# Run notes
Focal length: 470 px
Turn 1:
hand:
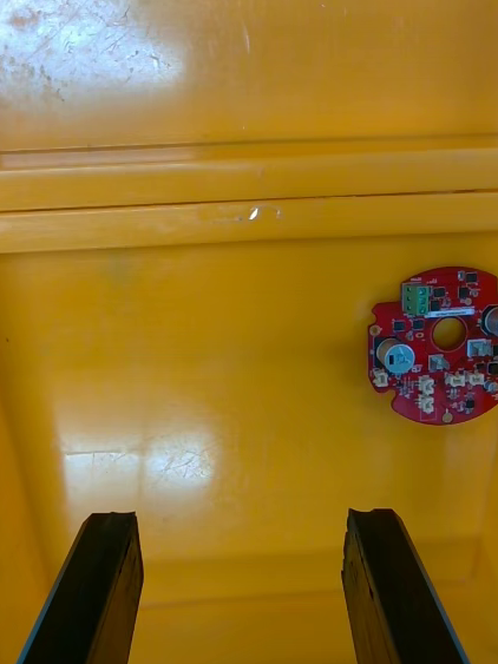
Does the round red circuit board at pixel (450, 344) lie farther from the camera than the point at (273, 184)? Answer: Yep.
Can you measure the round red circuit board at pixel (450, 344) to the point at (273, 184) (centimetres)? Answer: 15.4
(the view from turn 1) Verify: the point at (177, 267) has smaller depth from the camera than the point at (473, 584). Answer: Yep.
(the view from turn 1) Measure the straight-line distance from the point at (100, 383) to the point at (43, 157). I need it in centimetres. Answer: 12.5
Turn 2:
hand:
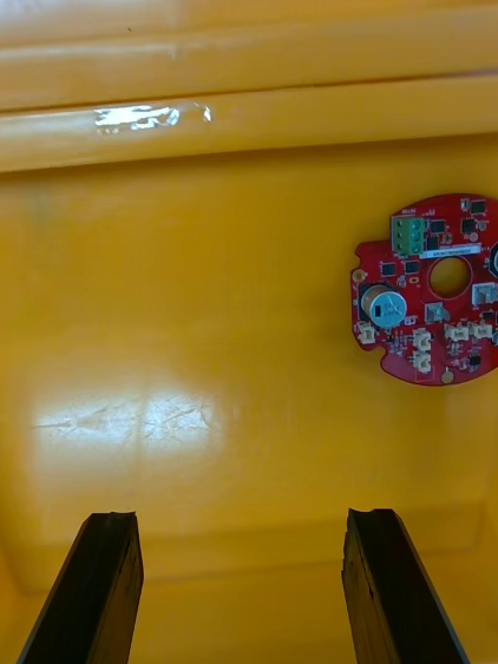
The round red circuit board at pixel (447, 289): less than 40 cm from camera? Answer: Yep.
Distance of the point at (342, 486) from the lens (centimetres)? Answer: 27.9
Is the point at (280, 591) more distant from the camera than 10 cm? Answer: Yep.
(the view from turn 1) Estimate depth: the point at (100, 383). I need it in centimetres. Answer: 26.5
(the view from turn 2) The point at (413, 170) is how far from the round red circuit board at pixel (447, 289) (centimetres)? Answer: 5.7
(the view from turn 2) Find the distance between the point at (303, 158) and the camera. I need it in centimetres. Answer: 18.9
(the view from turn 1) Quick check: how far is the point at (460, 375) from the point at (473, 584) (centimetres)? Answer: 17.9
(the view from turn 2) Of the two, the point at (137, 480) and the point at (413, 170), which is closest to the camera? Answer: point at (413, 170)
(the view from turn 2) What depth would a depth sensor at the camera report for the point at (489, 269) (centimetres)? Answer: 20.9
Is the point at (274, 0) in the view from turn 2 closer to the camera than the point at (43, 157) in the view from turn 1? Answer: Yep.
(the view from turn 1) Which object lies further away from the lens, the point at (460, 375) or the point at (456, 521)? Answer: point at (456, 521)
